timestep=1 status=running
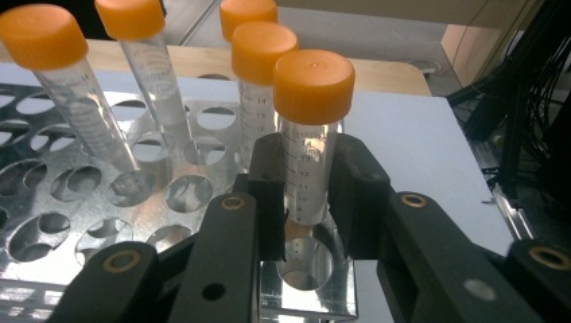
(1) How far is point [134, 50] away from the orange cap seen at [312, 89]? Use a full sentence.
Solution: In the real scene, point [134, 50] and the orange cap seen at [312, 89] are separated by 7.9 cm, point to point.
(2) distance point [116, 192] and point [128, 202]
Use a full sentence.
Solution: As the crow flies, point [116, 192] to point [128, 202] is 0.8 cm.
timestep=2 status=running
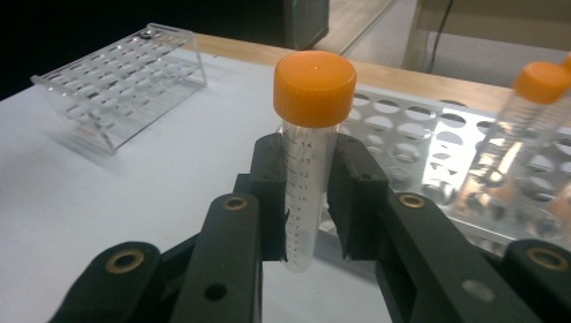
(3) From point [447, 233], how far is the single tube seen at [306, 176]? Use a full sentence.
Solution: A string stretched from point [447, 233] to the single tube seen at [306, 176] would measure 3.9 cm.
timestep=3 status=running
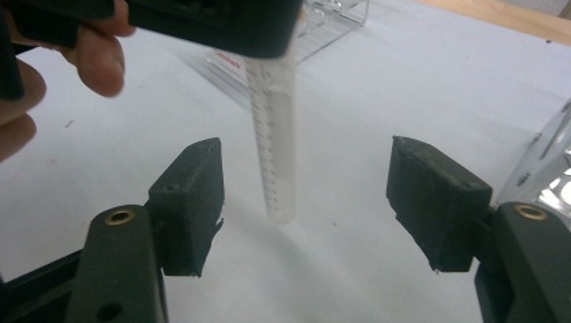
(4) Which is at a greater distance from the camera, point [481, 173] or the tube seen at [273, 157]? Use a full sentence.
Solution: Of point [481, 173] and the tube seen at [273, 157], the more remote from the camera is point [481, 173].
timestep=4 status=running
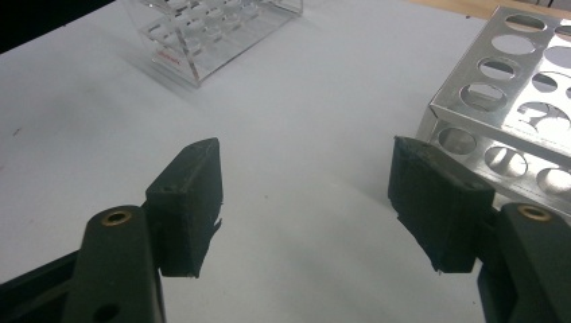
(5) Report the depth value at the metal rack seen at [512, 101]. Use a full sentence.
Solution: The distance between the lens and the metal rack seen at [512, 101] is 12.5 cm.
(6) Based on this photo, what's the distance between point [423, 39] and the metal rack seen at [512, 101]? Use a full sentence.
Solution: A straight line from point [423, 39] to the metal rack seen at [512, 101] would be 18.6 cm long.
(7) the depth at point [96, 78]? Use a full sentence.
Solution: The image puts point [96, 78] at a depth of 29.0 cm.
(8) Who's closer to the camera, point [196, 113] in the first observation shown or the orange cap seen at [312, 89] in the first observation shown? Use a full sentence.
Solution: Of point [196, 113] in the first observation shown and the orange cap seen at [312, 89] in the first observation shown, the camera is closer to the orange cap seen at [312, 89] in the first observation shown.
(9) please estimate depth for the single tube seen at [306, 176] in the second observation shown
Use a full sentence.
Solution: From the look of it, the single tube seen at [306, 176] in the second observation shown is 8.6 cm from the camera.
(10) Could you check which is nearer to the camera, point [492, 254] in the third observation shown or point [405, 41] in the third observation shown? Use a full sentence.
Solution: Point [492, 254] in the third observation shown and point [405, 41] in the third observation shown differ in depth, and the closer of them is point [492, 254] in the third observation shown.
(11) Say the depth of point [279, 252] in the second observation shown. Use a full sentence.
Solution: The camera's distance to point [279, 252] in the second observation shown comes out to 8.0 cm.
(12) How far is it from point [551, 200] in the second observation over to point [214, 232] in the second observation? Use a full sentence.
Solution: distance from point [551, 200] in the second observation to point [214, 232] in the second observation is roughly 18.0 cm
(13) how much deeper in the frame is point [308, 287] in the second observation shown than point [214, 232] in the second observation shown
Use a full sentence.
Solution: The front-to-back separation from point [214, 232] in the second observation shown back to point [308, 287] in the second observation shown is 14.1 cm.
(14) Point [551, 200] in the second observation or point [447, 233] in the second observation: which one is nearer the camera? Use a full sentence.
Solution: The nearer to the camera, of point [551, 200] in the second observation and point [447, 233] in the second observation, is point [447, 233] in the second observation.
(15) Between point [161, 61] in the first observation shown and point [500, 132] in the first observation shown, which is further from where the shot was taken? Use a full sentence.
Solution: As for point [500, 132] in the first observation shown and point [161, 61] in the first observation shown, the farther away is point [500, 132] in the first observation shown.
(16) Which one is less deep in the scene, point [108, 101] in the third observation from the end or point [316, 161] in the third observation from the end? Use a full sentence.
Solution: Between point [108, 101] in the third observation from the end and point [316, 161] in the third observation from the end, the one that comes first in depth is point [316, 161] in the third observation from the end.
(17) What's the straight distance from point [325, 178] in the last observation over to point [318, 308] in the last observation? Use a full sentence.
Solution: The segment joining point [325, 178] in the last observation and point [318, 308] in the last observation has a length of 8.1 cm.
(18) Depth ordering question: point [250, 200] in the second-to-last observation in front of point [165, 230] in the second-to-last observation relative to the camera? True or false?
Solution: False.
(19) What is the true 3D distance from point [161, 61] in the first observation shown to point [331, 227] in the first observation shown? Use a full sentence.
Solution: A string stretched from point [161, 61] in the first observation shown to point [331, 227] in the first observation shown would measure 9.2 cm.
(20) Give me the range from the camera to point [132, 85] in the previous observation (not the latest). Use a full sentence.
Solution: Seen from the camera, point [132, 85] in the previous observation (not the latest) lies at a depth of 27.4 cm.
